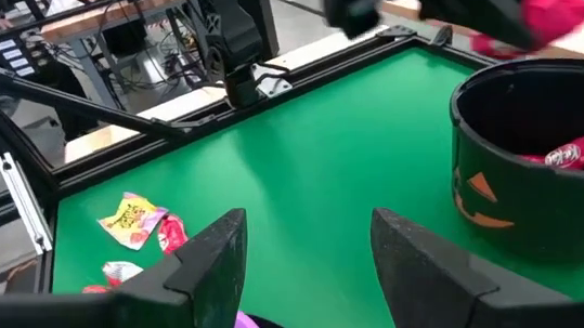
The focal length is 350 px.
### How long would a straight line from the surface at (217, 156) to the surface at (142, 31) be?
~112.9 inches.

### Which of the two, the surface at (254, 131) or the surface at (309, 161), is further from the camera?
The surface at (254, 131).

### The surface at (527, 141) or the surface at (142, 31): which one is farther away from the camera?
The surface at (142, 31).

### Is the surface at (307, 227) nearer to the camera than the surface at (217, 156), or the other way round?
The surface at (307, 227).

### Estimate how far from the lens the surface at (415, 35) is.
~28.3 inches.

### Next, the distance between the surface at (254, 131) and the surface at (527, 141).
~15.1 inches.

### What's the as-the-crow-flies distance from the surface at (307, 227) to the surface at (415, 35)?
~19.8 inches.

